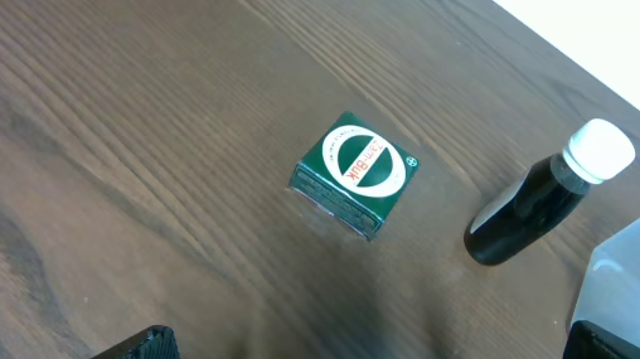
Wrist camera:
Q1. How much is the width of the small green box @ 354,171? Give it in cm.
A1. 5.9 centimeters.

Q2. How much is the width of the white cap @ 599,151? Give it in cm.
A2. 3.3 centimeters.

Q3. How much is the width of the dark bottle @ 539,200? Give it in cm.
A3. 3.4 centimeters.

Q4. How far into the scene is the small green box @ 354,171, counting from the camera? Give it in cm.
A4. 25.0 centimeters.

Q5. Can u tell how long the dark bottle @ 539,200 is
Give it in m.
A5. 0.116 meters.

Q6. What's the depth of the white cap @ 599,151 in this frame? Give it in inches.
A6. 8.2 inches.

